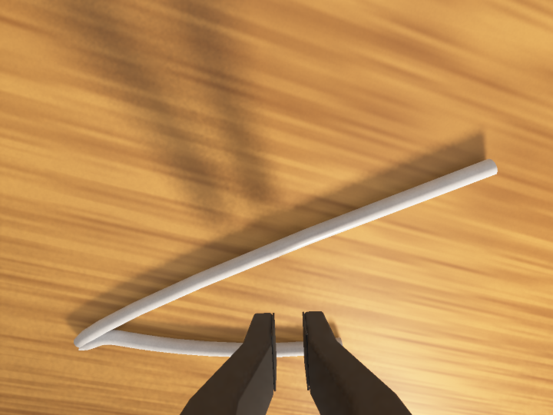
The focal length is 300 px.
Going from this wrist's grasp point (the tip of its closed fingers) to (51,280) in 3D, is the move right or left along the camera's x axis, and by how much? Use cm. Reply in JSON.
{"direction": "left", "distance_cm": 10.4}

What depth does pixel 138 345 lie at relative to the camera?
0.469 feet

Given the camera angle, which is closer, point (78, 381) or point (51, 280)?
point (51, 280)

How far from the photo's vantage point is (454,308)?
0.495ft

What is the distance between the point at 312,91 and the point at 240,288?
0.295 feet

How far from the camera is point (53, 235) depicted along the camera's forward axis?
0.406ft

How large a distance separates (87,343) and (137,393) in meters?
0.048

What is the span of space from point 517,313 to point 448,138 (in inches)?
4.18

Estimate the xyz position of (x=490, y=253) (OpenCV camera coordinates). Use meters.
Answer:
(0.097, 0.021, 0.138)

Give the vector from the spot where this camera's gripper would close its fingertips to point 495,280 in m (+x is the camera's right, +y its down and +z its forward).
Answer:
(0.099, -0.017, 0.023)

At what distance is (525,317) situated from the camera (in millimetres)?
156

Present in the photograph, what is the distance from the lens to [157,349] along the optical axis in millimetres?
144

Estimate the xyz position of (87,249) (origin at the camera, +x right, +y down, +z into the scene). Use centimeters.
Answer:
(-8.0, 1.8, 12.7)

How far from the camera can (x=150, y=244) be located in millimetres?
128

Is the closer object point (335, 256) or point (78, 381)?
point (335, 256)

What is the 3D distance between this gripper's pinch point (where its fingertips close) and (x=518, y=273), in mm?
113

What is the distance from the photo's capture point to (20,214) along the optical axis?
11.9 centimetres

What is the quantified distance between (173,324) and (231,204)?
2.80 inches

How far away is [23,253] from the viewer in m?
0.127

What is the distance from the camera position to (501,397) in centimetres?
18.3

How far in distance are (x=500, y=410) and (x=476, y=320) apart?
8.4 centimetres

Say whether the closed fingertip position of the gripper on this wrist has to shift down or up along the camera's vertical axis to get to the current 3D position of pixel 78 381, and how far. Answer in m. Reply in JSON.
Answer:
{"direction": "down", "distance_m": 0.041}

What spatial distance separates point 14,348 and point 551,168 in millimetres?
255

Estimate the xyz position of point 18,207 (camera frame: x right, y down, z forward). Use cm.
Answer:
(-10.0, 0.0, 11.8)
